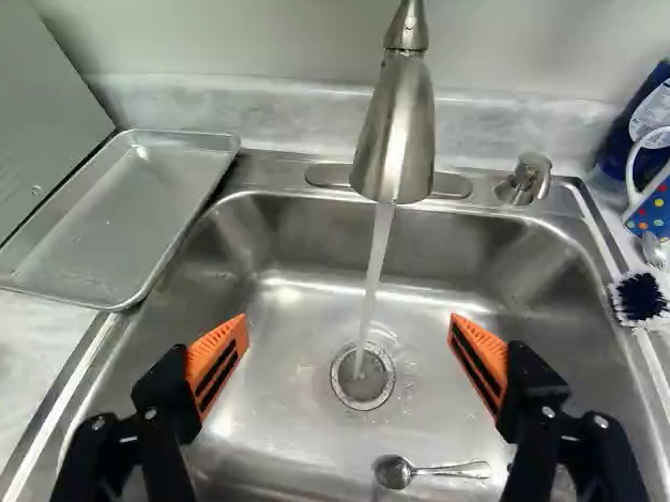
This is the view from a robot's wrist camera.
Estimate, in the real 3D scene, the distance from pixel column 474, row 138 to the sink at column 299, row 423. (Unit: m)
0.549 metres.
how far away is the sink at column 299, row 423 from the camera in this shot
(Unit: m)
0.411 metres.
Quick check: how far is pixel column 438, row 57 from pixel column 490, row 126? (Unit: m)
0.130 metres.
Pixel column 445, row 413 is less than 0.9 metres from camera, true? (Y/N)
Y.
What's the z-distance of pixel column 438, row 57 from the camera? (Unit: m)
0.364 metres.
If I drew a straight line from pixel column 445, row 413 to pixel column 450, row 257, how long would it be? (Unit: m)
0.263 metres.
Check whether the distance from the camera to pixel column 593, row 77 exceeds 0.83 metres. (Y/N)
N.
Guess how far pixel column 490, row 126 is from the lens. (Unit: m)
0.396 metres.
